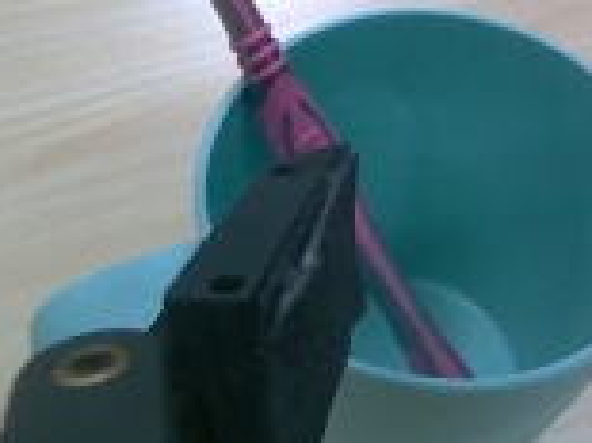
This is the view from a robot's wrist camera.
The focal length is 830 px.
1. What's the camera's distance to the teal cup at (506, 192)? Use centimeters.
Around 19.8 centimeters.
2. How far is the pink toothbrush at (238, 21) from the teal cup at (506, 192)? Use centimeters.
Around 8.3 centimeters.
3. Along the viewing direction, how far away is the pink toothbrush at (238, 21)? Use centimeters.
It's about 14.9 centimeters away.
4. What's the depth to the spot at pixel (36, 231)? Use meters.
The depth is 0.261 meters.
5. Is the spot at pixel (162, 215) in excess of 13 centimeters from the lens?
yep
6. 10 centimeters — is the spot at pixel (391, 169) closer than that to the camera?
nope
